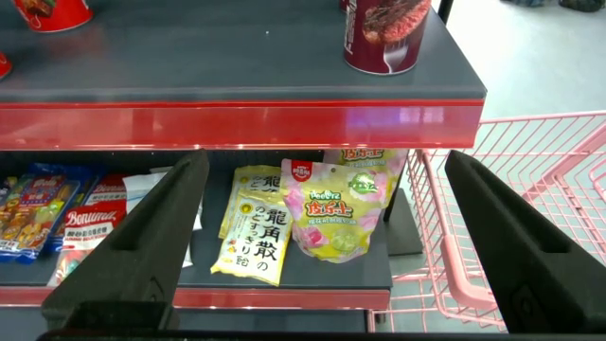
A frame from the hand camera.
What distance is the spot at pixel 49,28 from the camera at? -> The spot at pixel 49,28 sits about 33.9 centimeters away.
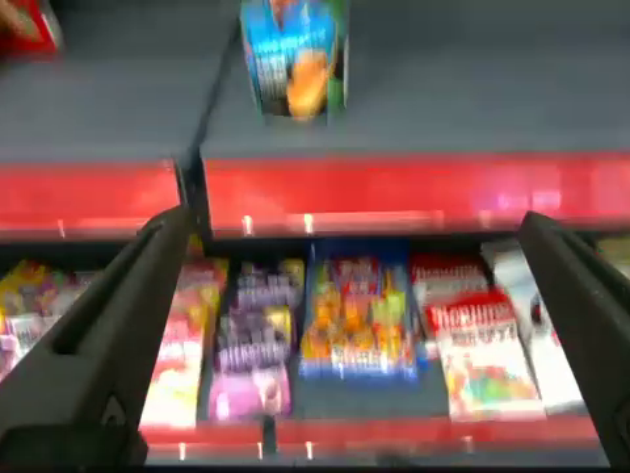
What distance is the snack bags near 337,330 from the camera at? -> The snack bags near 337,330 sits about 59.1 centimeters away.
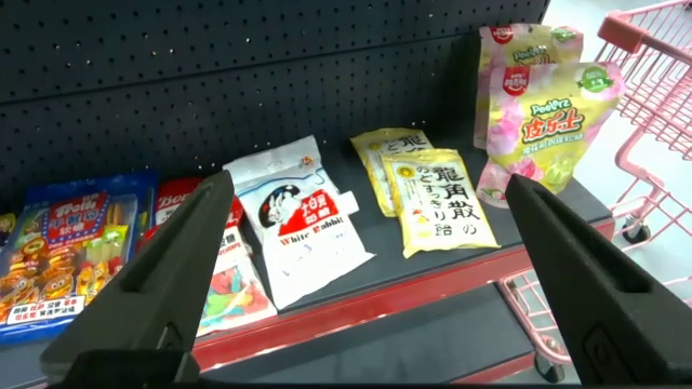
What distance is the spot at pixel 522,266 from the camera at? -> The spot at pixel 522,266 sits about 50.2 centimeters away.
